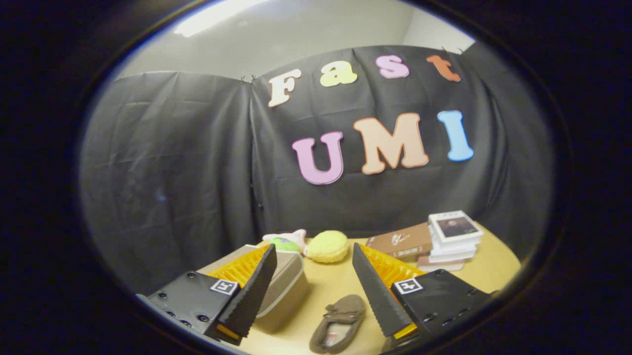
**Question:** When you look at this picture and think about how far things are from the camera, which would you say is nearer, the beige storage box seen at (286,291) or the yellow plush seen at (327,246)?
**Answer:** beige storage box

**Question:** What's the depth of the point at (334,199) in this frame? [cm]
**Answer:** 91.4

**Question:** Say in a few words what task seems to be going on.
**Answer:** Reaching to pick up a shoe

**Question:** Estimate the distance that separates the yellow plush seen at (327,246) and the beige storage box seen at (286,291). [cm]
**Answer:** 28.0

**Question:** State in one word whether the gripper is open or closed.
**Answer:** Open

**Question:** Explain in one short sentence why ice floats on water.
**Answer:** Ice floats because it is less dense than liquid water.

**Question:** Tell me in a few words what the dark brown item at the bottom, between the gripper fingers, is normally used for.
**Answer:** Wearing on a foot

